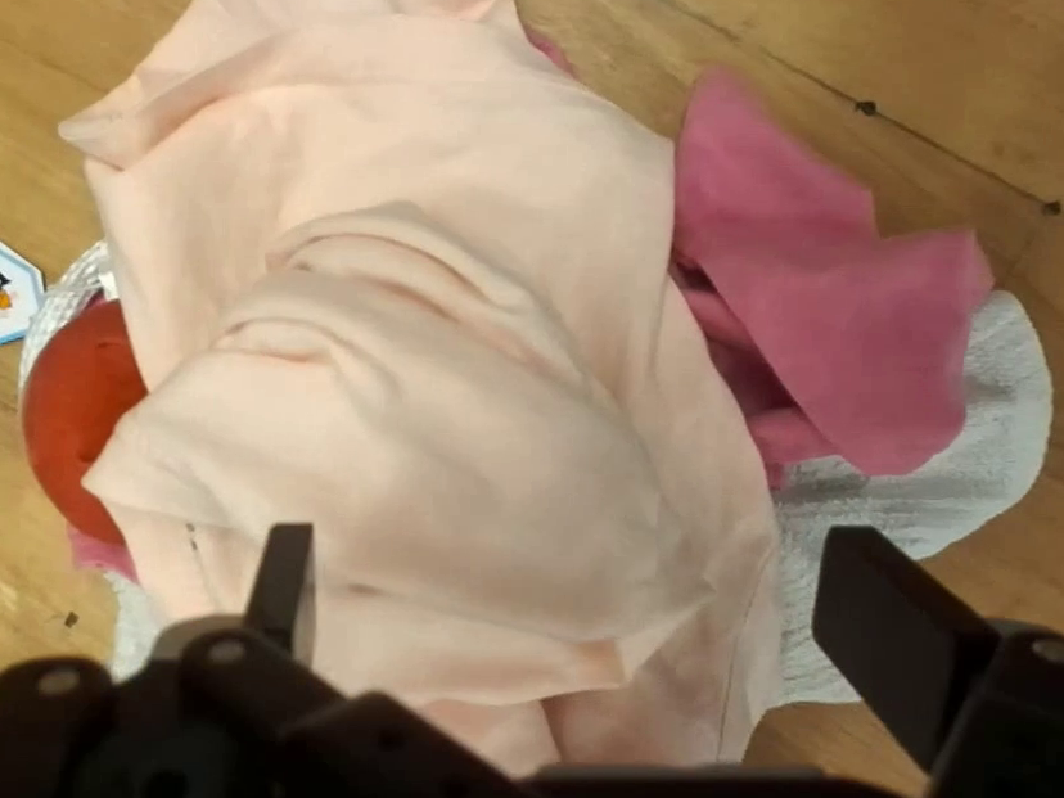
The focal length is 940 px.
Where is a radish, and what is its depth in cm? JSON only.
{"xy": [77, 402], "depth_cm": 28.9}
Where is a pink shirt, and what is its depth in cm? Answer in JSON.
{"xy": [838, 319], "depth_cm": 23.7}
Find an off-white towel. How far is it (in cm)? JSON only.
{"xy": [1009, 410], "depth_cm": 28.8}
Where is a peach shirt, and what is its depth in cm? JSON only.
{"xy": [400, 434], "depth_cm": 20.3}
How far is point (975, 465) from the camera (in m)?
0.291
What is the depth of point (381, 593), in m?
0.213
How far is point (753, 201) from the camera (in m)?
0.297
